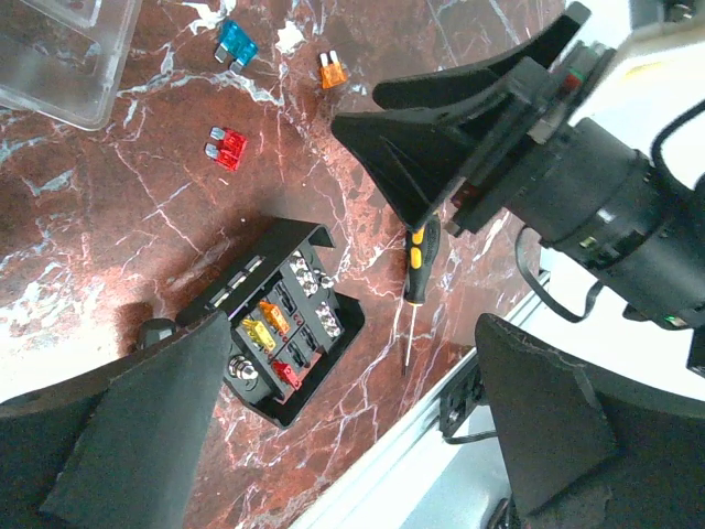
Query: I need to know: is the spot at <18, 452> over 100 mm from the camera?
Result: no
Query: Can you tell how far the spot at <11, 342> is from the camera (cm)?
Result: 16 cm
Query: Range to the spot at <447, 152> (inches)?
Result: 8 in
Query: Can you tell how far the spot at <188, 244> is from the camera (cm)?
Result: 21 cm
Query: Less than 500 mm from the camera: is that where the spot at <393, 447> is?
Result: yes
